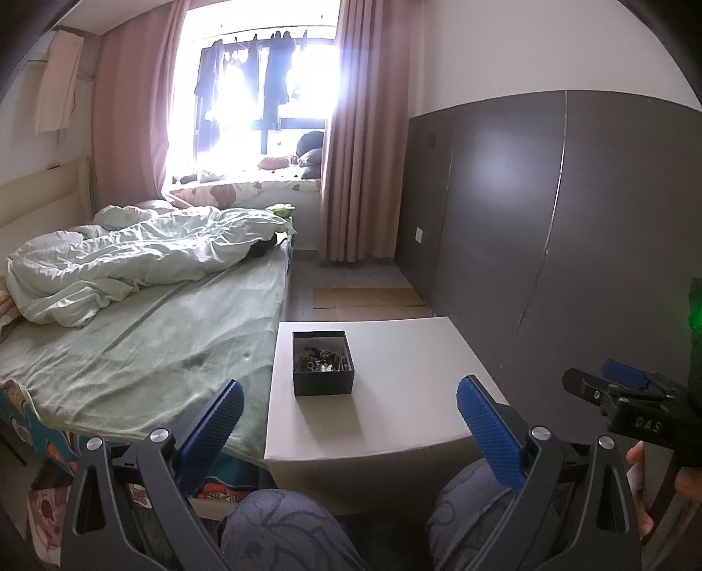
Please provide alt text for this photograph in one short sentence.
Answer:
A sunlit bedroom viewed from behind a gripper, with an unmade bed and a small container of metallic items on a pale surface.
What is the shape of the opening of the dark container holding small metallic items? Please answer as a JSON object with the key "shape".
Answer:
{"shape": "rectangular"}
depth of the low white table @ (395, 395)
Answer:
45.7 cm
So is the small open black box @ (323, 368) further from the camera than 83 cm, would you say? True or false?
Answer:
false
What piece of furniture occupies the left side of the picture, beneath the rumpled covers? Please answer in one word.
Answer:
Bed
